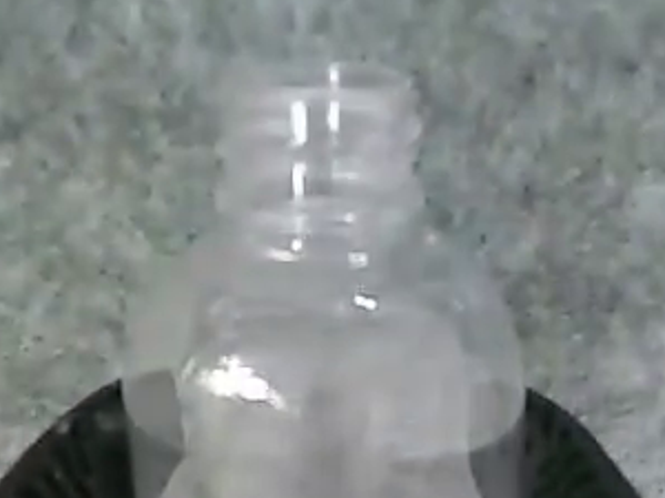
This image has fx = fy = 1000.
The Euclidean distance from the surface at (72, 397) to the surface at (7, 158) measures 0.034 m.
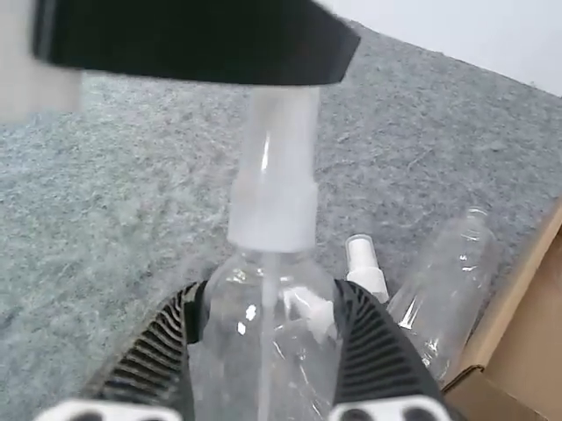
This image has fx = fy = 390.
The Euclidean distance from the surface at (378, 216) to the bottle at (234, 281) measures 0.193 m.
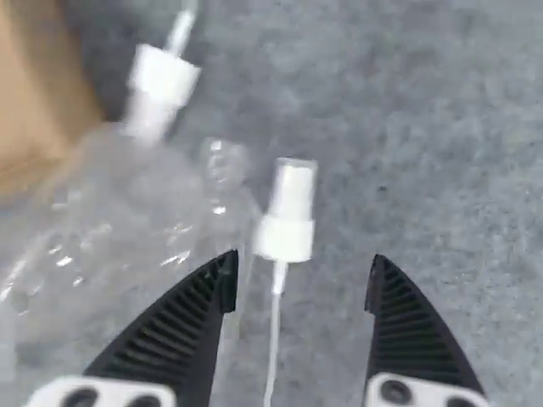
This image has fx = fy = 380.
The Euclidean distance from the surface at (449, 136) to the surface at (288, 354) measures 0.131 m.
